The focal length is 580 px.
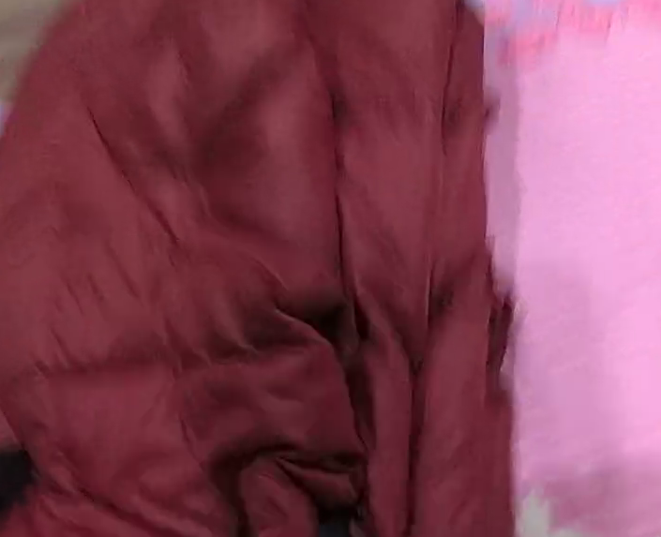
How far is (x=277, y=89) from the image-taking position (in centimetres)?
14.7

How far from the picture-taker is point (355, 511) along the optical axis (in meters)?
0.111

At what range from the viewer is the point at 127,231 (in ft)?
0.544

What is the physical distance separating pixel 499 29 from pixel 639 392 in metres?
0.166

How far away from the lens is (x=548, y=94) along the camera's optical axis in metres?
0.197

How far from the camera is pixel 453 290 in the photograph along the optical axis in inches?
5.57

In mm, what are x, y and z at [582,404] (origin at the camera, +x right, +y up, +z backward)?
(66, -33, -139)

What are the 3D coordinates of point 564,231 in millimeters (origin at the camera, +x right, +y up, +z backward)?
(72, 13, -168)

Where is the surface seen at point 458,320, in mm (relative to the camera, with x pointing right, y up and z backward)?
(31, -12, -138)

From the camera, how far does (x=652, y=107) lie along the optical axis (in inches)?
6.70

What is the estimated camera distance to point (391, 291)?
0.133 m

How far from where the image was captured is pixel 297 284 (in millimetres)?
128

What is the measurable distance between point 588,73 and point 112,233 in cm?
17.3

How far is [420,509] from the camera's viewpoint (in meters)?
0.113
